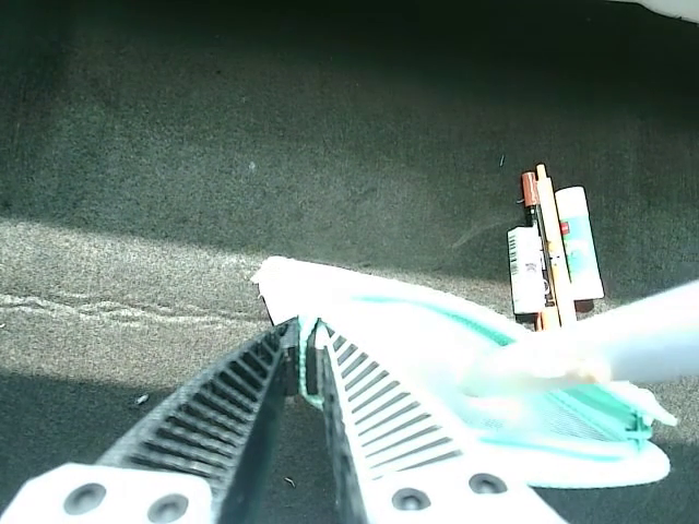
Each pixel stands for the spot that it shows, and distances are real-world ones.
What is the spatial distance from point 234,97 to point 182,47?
46 mm

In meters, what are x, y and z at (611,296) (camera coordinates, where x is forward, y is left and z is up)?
(0.334, -0.174, -0.019)

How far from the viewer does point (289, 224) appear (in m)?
0.32

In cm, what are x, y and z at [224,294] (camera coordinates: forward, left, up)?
(30.3, 7.8, -1.6)

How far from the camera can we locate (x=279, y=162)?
12.57 inches

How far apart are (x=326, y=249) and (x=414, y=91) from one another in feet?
0.41

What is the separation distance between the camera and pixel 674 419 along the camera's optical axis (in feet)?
1.08

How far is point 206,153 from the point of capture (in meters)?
0.31

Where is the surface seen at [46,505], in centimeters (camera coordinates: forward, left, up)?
(6.8, 4.2, -3.3)

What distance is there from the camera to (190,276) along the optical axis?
0.30 m

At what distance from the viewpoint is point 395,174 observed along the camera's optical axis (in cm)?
32.8

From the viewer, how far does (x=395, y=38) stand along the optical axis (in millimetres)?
342

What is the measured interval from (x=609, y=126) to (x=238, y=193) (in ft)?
0.86

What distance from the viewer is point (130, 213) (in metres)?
0.30

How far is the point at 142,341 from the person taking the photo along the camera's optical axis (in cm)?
29.3

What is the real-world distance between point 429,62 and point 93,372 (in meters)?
0.29

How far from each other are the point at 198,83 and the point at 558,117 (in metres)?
0.25

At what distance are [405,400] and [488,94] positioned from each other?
0.30 meters
